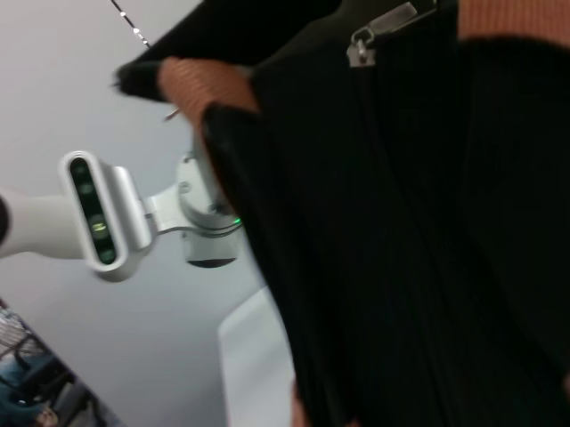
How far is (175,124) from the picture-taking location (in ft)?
2.637

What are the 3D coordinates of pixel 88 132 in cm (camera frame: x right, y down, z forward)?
(-29.1, -11.8, 78.2)

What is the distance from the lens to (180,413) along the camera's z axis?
0.875 metres

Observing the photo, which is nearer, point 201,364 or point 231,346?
point 231,346

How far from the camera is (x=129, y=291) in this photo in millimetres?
829

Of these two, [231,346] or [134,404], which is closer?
[231,346]

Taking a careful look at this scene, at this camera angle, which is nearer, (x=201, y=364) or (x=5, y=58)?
(x=5, y=58)

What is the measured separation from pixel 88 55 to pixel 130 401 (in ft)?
1.732

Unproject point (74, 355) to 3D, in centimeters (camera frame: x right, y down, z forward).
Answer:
(-32.9, 21.4, 82.8)

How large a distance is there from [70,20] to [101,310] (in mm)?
422

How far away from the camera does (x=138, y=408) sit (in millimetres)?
860

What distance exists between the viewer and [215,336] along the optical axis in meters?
0.866

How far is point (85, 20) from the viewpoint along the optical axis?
0.759 metres

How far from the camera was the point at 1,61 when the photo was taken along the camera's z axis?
2.450 feet

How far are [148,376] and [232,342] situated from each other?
201mm

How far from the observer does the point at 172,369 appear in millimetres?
861

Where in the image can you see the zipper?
[378, 31]

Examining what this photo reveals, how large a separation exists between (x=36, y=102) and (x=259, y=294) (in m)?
0.422
